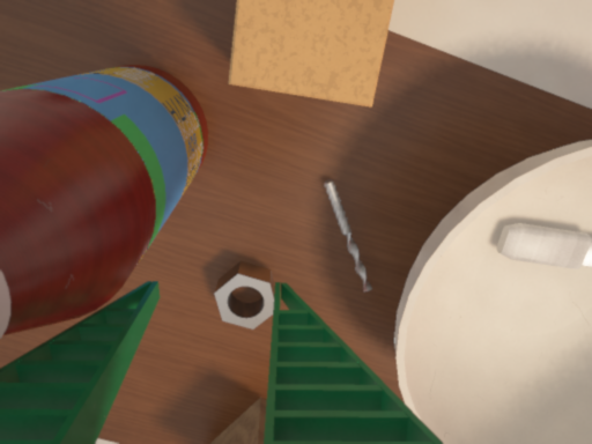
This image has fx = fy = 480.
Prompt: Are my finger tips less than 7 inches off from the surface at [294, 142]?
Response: yes

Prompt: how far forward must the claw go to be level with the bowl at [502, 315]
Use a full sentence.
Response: Projected onto the approach axis, the distance from the fingertips to the bowl at [502, 315] comes to 3.1 inches.

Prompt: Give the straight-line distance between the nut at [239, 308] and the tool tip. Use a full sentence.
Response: The distance separating the nut at [239, 308] from the fingertips is 3.6 inches.

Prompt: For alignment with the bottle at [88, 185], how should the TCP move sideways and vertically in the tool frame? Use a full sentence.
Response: In the wrist camera view, aligning the jaws with the bottle at [88, 185] takes a move of 0.8 inches to the left and 1.6 inches up.

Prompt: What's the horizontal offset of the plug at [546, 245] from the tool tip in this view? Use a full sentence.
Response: I need to move sideways to line up with the plug at [546, 245], and the move is 5.3 inches to the right.

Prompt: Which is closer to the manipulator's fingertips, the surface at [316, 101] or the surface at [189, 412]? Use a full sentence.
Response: Comparing the surface at [316, 101] with the surface at [189, 412], the fingertips are nearer to the surface at [316, 101].

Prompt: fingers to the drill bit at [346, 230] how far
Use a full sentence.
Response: Measured at the fingertips, my distance to the drill bit at [346, 230] is 3.6 inches.

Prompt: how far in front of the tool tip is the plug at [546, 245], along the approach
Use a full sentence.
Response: The approach depth from the fingertips to the plug at [546, 245] is about 2.7 inches.

